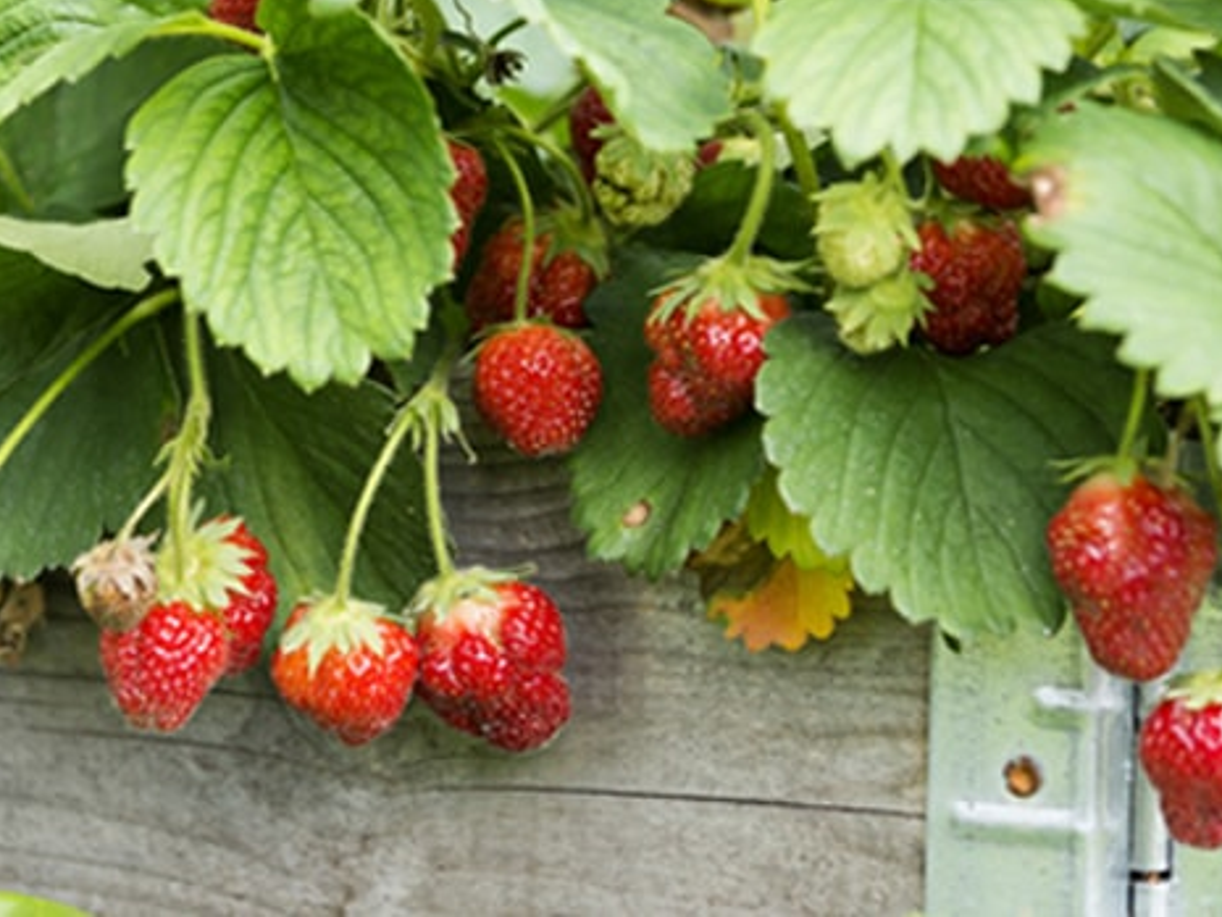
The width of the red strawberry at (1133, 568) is 0.030m.
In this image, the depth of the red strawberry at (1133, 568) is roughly 0.673m.
